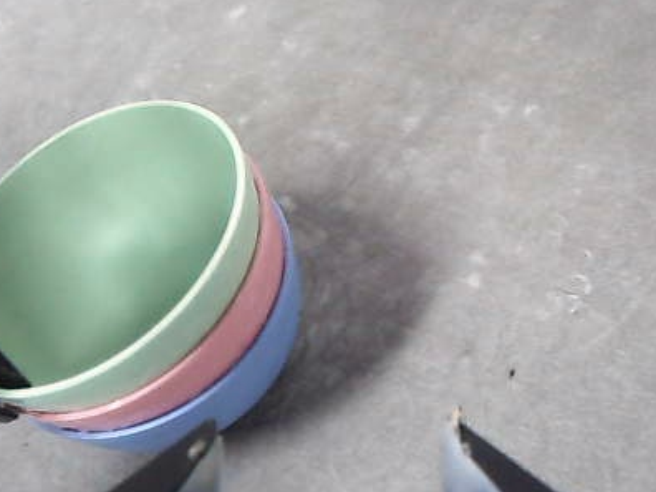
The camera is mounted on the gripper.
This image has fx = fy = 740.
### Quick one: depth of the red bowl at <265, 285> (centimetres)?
Approx. 30.4cm.

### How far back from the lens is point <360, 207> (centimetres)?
Approx. 42.3cm.

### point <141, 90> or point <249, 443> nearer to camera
Point <249, 443>.

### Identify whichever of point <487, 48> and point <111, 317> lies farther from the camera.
Point <487, 48>.

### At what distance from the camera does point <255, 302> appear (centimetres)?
Approx. 29.9cm.

